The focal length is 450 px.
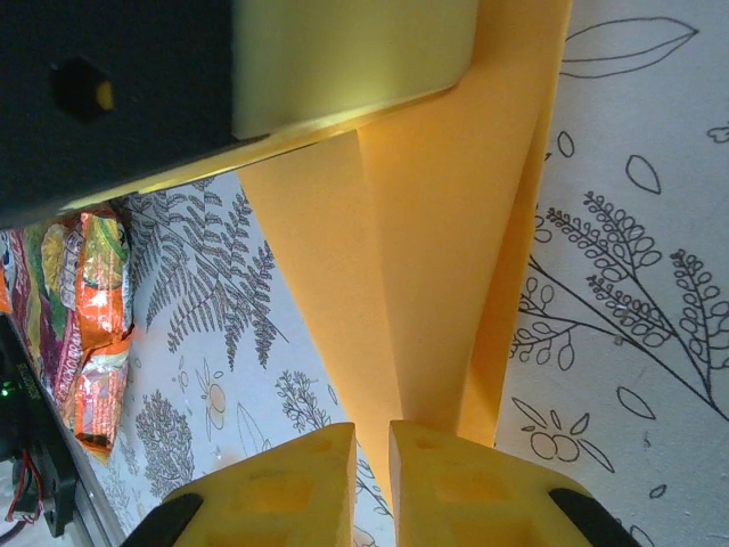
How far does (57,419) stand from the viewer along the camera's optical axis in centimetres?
31.9

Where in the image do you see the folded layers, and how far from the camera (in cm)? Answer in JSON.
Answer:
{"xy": [433, 251], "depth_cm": 8.4}

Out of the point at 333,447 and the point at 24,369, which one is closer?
the point at 333,447

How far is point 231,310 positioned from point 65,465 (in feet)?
0.819

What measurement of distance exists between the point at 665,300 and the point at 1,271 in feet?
1.061

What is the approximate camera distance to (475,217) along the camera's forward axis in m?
0.079

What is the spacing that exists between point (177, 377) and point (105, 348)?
34 millimetres

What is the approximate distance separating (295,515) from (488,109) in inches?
2.72

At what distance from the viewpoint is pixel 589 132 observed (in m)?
0.073

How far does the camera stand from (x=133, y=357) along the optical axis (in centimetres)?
21.0

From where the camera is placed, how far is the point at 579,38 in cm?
7.3

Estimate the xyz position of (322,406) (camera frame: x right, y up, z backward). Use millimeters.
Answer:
(-13, -37, -124)

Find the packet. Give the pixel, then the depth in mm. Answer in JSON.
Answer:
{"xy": [85, 319], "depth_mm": 176}

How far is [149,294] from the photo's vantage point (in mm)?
191

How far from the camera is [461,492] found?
0.069 meters

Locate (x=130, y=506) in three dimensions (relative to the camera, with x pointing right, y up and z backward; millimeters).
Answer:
(-127, -124, -234)

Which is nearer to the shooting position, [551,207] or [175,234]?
[551,207]

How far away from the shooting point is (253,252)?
0.138m

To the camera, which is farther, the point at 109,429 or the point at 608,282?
the point at 109,429
